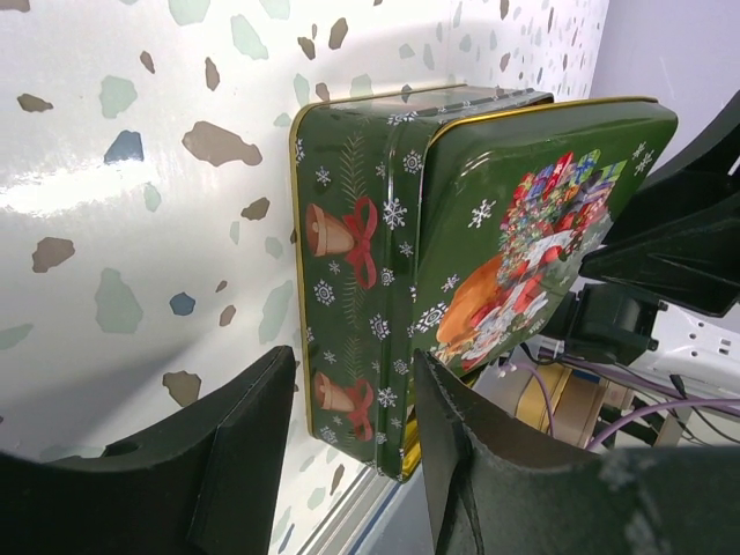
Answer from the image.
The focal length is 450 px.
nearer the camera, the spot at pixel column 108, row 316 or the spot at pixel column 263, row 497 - The spot at pixel column 263, row 497.
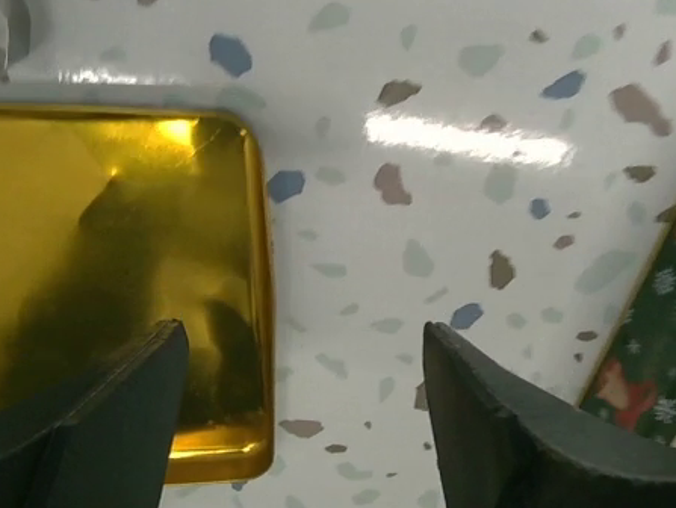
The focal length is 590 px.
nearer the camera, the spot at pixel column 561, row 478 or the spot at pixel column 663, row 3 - The spot at pixel column 561, row 478.
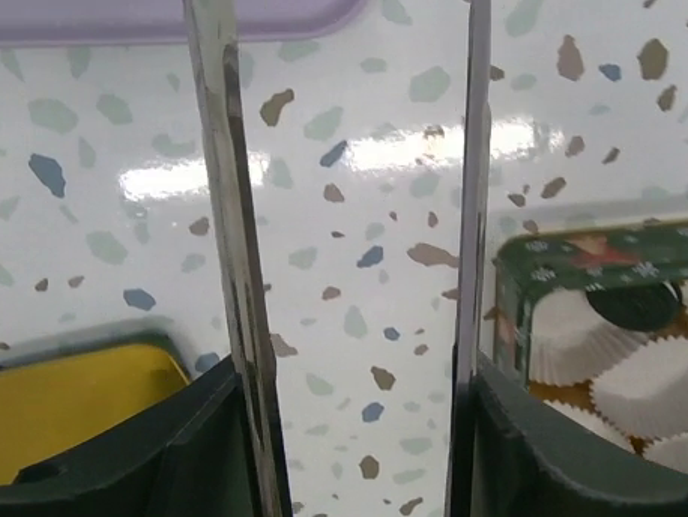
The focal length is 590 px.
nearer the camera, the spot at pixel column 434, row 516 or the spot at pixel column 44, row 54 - The spot at pixel column 44, row 54.
